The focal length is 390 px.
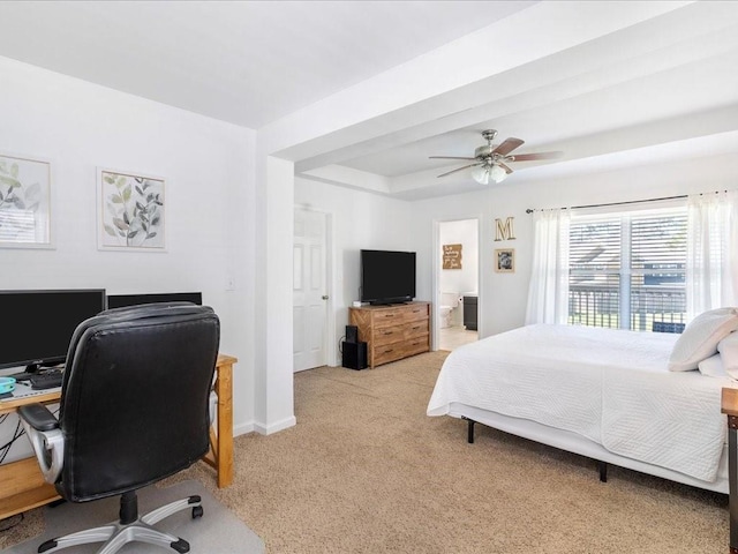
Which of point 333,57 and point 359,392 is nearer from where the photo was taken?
point 333,57

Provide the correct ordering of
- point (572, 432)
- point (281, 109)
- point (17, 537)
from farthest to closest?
point (281, 109)
point (572, 432)
point (17, 537)

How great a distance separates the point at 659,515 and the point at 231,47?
10.7ft

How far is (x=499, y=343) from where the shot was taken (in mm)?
3084

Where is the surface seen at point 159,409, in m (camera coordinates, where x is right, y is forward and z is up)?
(-0.83, 1.57, -0.52)

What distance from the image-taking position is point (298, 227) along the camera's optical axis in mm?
4855

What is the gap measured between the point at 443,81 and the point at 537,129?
191 centimetres

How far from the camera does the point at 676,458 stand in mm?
2027

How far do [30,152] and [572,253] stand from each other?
506cm

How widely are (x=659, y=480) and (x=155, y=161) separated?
12.5 feet

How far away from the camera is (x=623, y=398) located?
2.20m

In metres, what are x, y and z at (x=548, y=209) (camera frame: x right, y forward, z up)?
(2.20, 4.83, 0.83)

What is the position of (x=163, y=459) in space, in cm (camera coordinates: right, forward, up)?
(-84, 160, -74)

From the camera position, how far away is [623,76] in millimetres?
2113

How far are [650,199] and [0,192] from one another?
538cm

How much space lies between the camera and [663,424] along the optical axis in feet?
6.80

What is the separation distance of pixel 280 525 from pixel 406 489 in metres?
0.73

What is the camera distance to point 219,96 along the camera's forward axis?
2.63m

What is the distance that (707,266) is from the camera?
3.80 meters

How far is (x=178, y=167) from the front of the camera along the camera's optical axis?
282 centimetres

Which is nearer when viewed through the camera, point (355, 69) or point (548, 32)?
point (548, 32)

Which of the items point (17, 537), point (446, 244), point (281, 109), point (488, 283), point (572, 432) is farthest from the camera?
point (446, 244)

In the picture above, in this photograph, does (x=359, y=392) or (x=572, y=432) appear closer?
(x=572, y=432)
